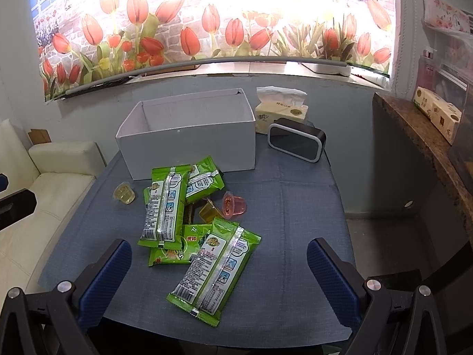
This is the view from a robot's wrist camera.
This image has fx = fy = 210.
closer one? the green bag at pixel 205,178 / the long green packet at pixel 212,275
the long green packet
Width of the green bag at pixel 205,178 greater than 110 millimeters?
no
